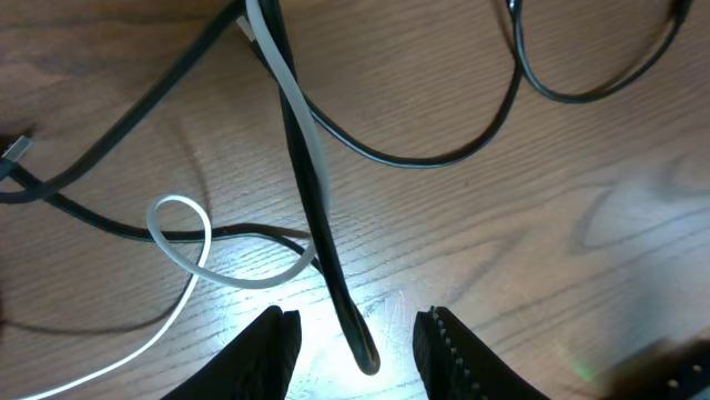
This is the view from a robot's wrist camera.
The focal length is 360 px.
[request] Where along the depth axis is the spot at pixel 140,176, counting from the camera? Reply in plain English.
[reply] Relative to the camera, the spot at pixel 140,176 sits at a depth of 18.8 cm.
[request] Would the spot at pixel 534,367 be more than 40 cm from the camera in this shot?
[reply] Nope
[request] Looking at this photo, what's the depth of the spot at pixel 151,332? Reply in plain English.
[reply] The distance from the camera to the spot at pixel 151,332 is 20.5 cm.
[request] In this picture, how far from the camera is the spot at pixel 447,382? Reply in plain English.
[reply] From where the picture was taken, the spot at pixel 447,382 is about 7.8 cm away.
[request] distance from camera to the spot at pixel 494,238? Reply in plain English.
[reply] Relative to the camera, the spot at pixel 494,238 sits at a depth of 25.8 cm.
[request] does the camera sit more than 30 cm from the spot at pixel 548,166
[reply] Nope
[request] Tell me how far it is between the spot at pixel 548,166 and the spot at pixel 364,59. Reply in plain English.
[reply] The spot at pixel 364,59 lies at a distance from the spot at pixel 548,166 of about 15.5 cm.
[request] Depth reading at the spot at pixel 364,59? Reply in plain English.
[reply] The camera is separated from the spot at pixel 364,59 by 20.9 cm.
